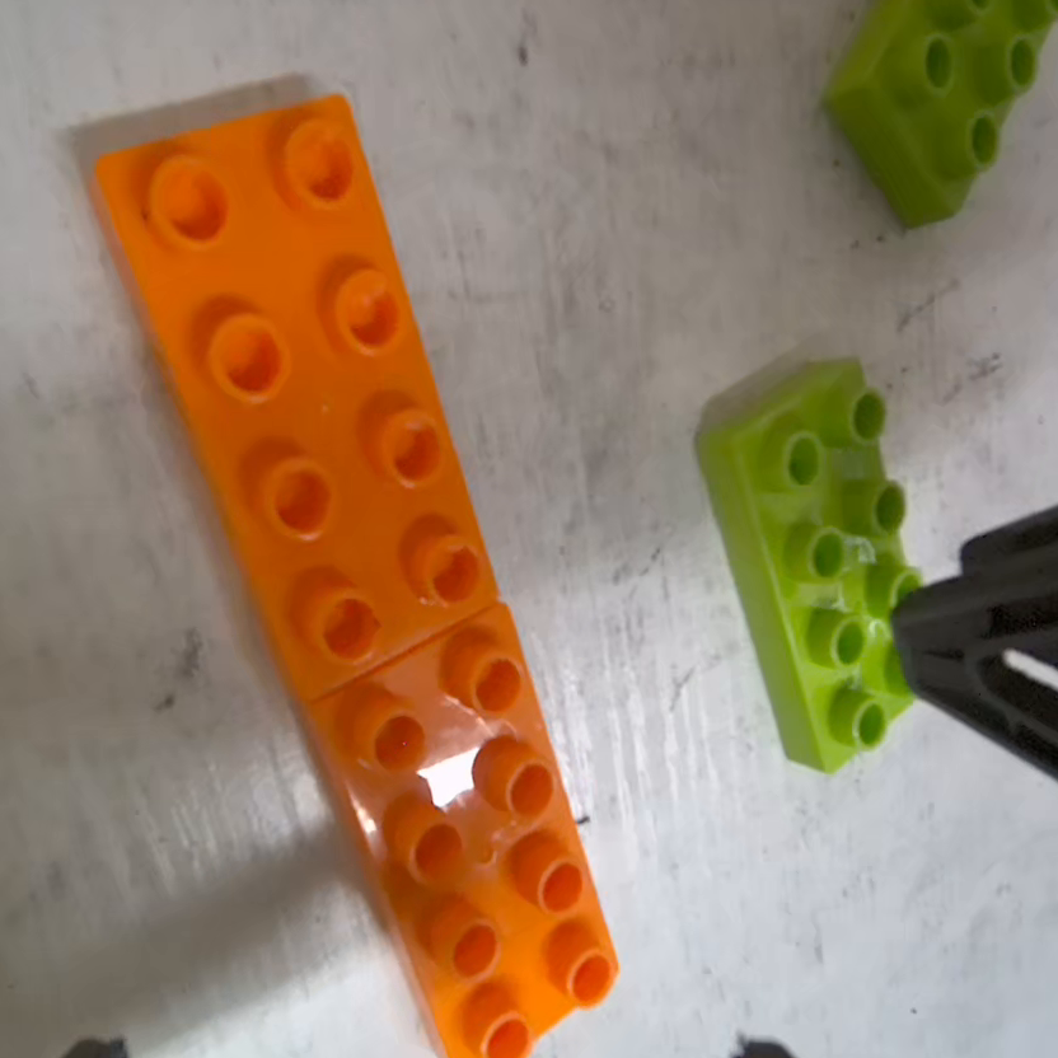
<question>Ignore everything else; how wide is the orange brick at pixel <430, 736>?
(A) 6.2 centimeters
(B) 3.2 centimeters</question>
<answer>B</answer>
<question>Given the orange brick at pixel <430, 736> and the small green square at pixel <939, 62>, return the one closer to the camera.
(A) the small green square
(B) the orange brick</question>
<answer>B</answer>
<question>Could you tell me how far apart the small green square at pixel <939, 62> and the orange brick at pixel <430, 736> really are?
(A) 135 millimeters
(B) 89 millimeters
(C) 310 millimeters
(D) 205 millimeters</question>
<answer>A</answer>
